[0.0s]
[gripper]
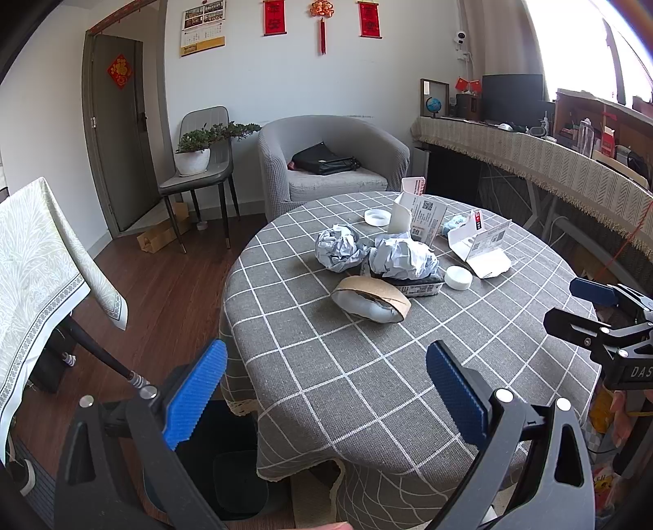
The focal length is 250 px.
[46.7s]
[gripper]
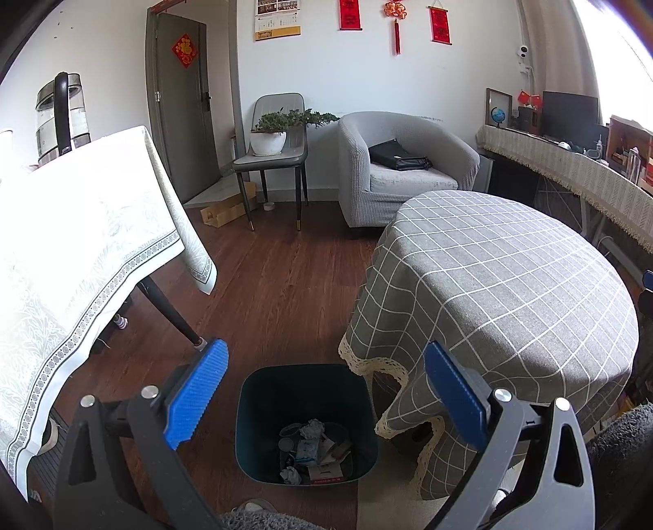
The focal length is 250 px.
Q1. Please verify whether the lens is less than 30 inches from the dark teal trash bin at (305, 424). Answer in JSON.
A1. {"answer": true}

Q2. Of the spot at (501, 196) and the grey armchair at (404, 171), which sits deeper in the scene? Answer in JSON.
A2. {"answer": "spot at (501, 196)"}

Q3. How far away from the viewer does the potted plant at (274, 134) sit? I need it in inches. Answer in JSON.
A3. {"answer_in": 49.1}

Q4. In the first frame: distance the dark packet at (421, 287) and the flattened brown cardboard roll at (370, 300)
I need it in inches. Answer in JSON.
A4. {"answer_in": 2.2}

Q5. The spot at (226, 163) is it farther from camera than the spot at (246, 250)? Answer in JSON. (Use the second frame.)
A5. {"answer": true}

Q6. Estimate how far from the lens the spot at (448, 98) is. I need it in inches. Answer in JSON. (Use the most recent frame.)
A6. {"answer_in": 50.2}

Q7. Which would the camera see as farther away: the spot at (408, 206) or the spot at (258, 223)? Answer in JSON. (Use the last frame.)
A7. {"answer": "spot at (258, 223)"}

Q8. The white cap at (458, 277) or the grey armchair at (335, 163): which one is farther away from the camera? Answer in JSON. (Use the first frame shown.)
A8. {"answer": "grey armchair"}

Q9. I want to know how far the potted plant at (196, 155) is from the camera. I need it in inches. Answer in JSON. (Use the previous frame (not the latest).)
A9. {"answer_in": 45.2}

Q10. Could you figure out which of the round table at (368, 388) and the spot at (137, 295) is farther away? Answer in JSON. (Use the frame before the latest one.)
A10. {"answer": "spot at (137, 295)"}

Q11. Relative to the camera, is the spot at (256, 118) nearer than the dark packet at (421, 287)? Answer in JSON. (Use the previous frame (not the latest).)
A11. {"answer": false}

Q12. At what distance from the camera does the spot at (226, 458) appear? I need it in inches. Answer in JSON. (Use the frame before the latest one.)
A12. {"answer_in": 18.5}

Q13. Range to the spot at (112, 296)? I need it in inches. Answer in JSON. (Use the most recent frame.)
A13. {"answer_in": 12.5}

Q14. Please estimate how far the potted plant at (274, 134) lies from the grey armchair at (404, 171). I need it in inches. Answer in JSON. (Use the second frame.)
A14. {"answer_in": 29.4}

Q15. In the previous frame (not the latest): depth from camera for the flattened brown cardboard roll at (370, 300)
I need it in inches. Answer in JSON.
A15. {"answer_in": 7.8}

